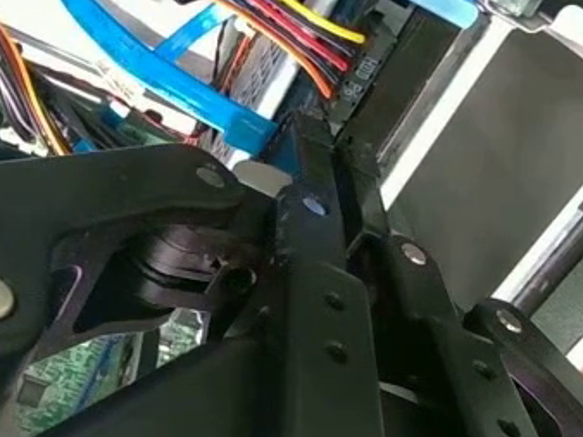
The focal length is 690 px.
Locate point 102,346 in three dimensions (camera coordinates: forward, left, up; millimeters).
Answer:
(384, 106, -72)

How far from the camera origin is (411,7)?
0.160 meters

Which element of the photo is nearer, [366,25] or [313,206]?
[313,206]

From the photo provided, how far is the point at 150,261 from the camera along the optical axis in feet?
0.355

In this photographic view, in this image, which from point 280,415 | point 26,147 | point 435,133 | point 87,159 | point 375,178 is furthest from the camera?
point 26,147

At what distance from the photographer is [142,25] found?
0.310 meters

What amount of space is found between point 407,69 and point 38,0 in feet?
0.668

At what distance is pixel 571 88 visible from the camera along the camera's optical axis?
0.217m

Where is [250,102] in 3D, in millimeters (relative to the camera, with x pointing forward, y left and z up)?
(203, 12, 34)

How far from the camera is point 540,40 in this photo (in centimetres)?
25.3

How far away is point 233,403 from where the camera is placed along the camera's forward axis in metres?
0.077

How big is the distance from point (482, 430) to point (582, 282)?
0.111 meters

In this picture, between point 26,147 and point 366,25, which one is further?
point 26,147

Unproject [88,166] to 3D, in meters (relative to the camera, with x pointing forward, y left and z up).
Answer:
(0.095, 0.028, 0.007)

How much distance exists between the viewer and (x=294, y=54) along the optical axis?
16.1cm

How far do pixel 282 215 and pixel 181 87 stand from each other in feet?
0.182

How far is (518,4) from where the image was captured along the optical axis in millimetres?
158

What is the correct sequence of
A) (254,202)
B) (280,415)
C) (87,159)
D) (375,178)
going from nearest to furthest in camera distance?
(280,415), (87,159), (254,202), (375,178)

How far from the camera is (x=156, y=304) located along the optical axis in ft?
0.368

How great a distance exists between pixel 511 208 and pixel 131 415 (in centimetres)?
18.2

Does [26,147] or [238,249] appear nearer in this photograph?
[238,249]

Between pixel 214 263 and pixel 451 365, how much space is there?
41 millimetres

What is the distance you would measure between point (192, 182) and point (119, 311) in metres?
0.023
